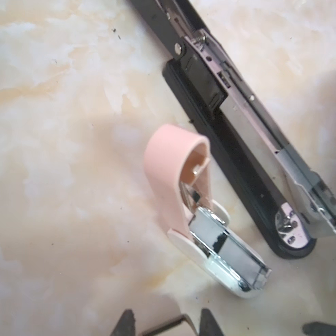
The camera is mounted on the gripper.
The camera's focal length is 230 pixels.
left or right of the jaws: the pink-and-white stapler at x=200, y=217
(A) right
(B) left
A

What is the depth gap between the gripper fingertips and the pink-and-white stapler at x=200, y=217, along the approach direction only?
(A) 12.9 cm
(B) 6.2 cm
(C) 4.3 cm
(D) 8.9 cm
C

